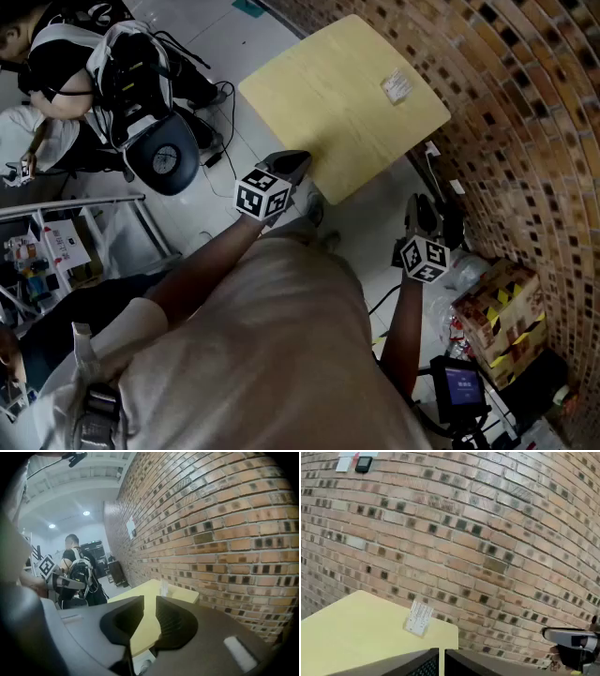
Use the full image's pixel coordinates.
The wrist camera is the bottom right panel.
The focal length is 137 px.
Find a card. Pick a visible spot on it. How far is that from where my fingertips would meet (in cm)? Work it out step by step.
Where the fingertips would meet: at (451, 647), depth ≈ 11.0 cm
Card: at (418, 617), depth ≈ 57.5 cm
Ahead = object depth - fingertip depth = 57.5 - 11.0 = 46.5 cm
Right of the fingertips ≈ -10.7 cm
Down from the fingertips ≈ 8.9 cm
Distance = sqrt(ahead^2 + right^2 + down^2) = sqrt(46.5^2 + (-10.7)^2 + 8.9^2) = 48.5 cm
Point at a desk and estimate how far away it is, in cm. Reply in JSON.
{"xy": [338, 641], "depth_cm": 38.3}
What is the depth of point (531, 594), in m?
0.658
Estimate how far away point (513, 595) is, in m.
0.672
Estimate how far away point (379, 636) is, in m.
0.492
